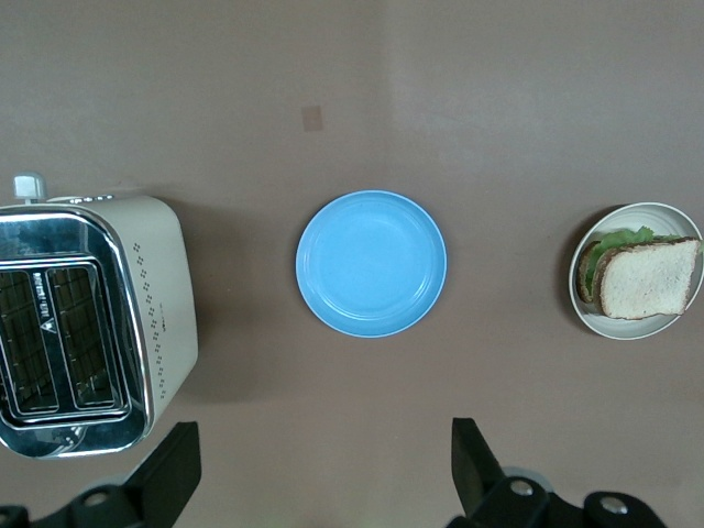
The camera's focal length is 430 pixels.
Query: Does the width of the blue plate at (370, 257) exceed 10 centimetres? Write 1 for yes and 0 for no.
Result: 1
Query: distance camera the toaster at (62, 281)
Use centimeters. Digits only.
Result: 40
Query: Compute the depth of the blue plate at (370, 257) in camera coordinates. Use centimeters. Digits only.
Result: 57
